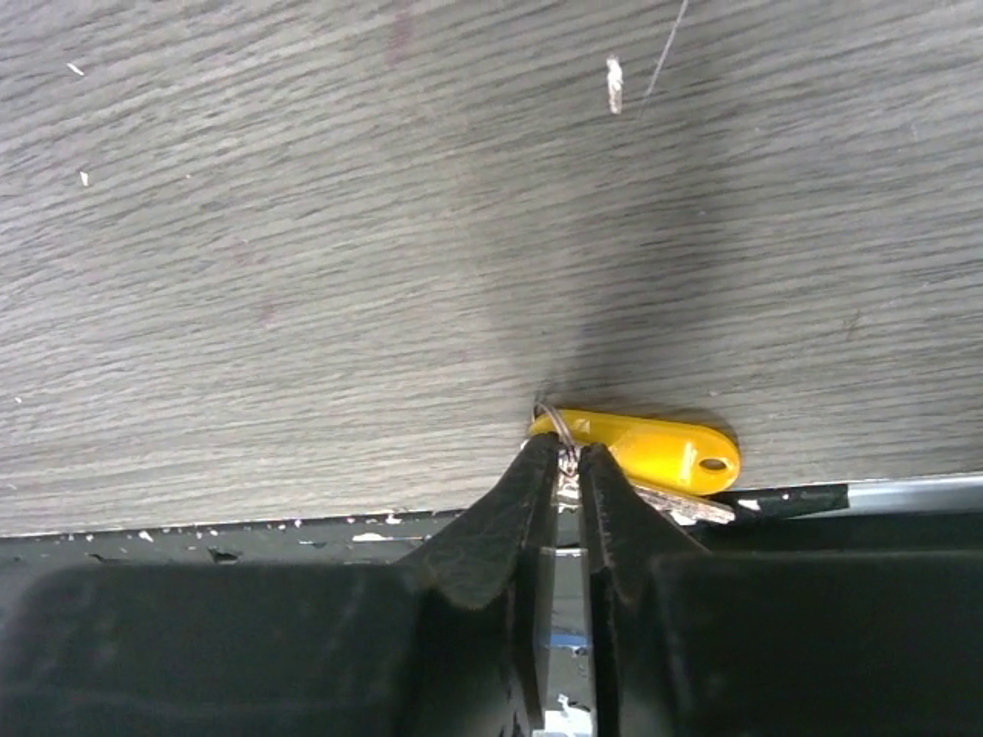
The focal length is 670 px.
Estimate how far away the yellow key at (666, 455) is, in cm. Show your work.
Real size ≈ 3.7 cm
Endpoints: (575, 440), (738, 467)
Size in the image = sqrt((738 - 575)^2 + (467 - 440)^2) = 165 px
Distance from the camera = focal length * real size / size in the image = 670 * 3.7 / 165 = 15.0 cm
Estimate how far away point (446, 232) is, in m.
0.128
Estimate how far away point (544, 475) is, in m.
0.120
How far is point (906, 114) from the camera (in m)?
0.100
